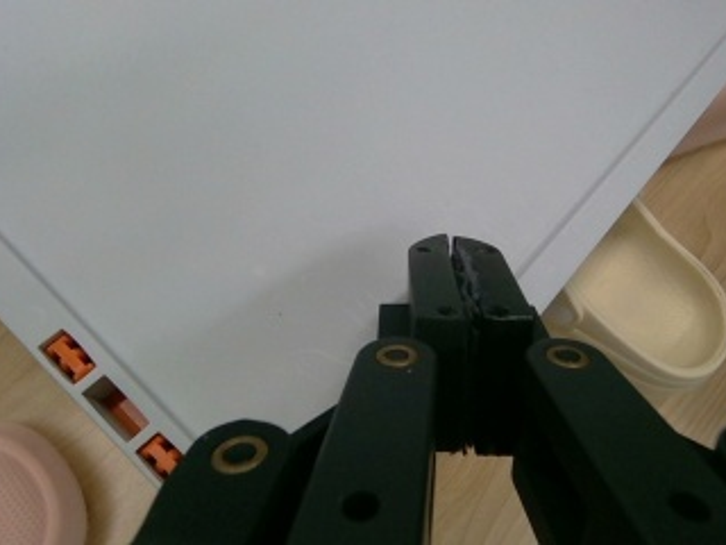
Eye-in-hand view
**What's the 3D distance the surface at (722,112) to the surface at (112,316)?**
0.386 m

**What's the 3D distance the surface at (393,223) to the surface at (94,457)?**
0.210 m

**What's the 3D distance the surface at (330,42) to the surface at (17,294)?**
0.094 m

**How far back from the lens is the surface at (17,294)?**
0.097 m

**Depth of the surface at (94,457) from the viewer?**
0.243 m

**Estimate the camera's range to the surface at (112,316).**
0.100 m

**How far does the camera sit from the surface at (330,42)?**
0.133 m

